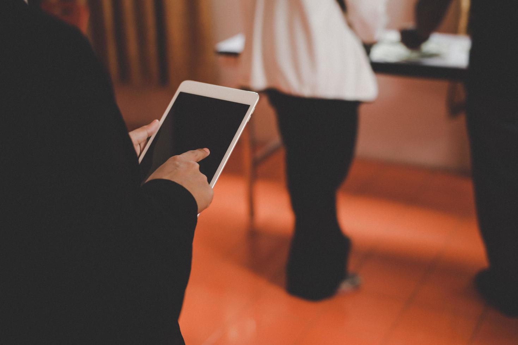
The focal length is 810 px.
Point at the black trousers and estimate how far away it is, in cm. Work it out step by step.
Pixel: (316, 187)
Opposite edges: (315, 99), (316, 299)
Size in pixels = sqrt((316 - 315)**2 + (299 - 99)**2) = 200 px
Real size ~ 75.0 cm
Depth = focal length * real size / size in pixels = 810 * 75.0 / 200 = 303.8 cm
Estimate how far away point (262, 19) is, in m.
2.851
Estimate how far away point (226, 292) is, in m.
3.251
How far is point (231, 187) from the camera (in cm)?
428.9
